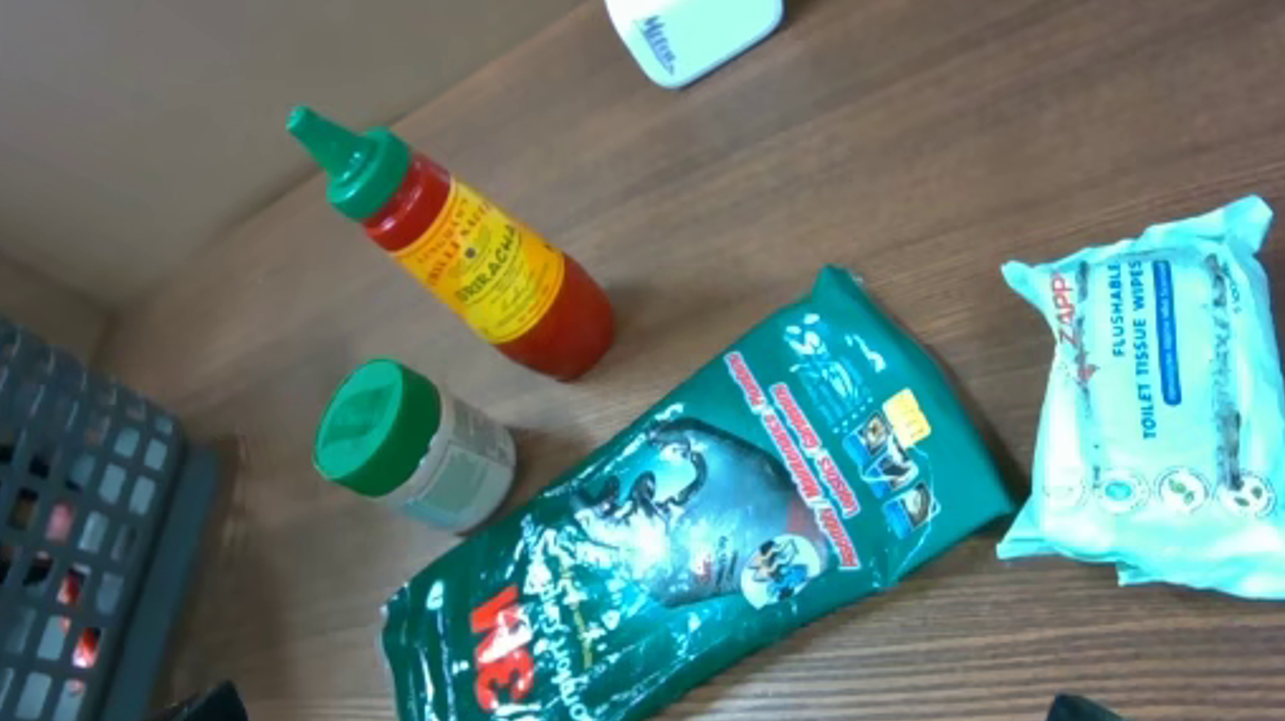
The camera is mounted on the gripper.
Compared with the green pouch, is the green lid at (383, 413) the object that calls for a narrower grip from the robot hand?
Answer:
yes
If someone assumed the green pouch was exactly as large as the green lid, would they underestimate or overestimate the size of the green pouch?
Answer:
underestimate
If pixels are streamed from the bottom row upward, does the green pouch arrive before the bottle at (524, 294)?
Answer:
yes
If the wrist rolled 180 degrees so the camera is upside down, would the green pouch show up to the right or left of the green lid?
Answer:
left
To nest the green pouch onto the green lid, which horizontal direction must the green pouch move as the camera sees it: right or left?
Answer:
left
